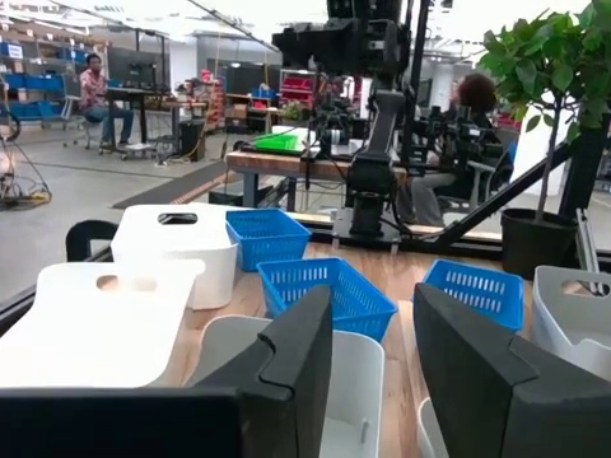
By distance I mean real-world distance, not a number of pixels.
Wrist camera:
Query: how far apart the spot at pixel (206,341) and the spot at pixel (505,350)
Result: Around 13.4 inches.
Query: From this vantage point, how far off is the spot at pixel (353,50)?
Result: Around 20.2 inches.
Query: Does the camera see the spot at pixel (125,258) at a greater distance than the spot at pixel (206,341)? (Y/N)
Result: Y.
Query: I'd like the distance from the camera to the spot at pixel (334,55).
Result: Around 20.9 inches.
